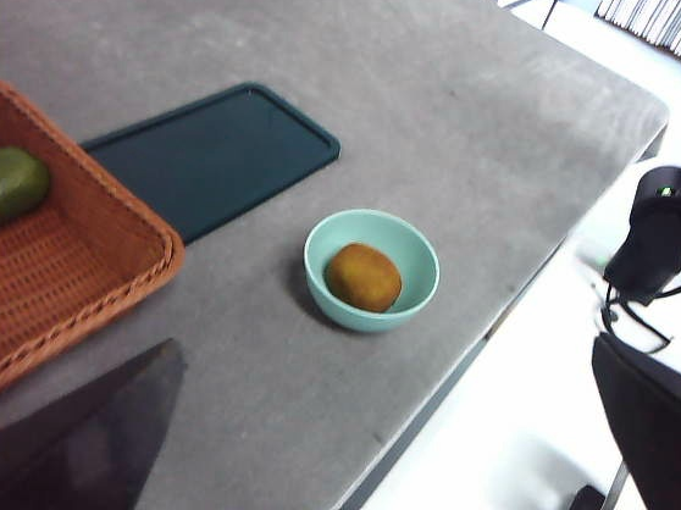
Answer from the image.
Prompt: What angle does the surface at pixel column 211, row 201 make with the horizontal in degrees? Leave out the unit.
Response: 0

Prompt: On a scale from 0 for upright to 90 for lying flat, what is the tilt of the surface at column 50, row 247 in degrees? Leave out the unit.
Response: 89

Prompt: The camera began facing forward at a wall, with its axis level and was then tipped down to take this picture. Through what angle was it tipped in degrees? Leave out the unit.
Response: 48

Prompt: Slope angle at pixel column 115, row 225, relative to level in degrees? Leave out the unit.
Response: 67

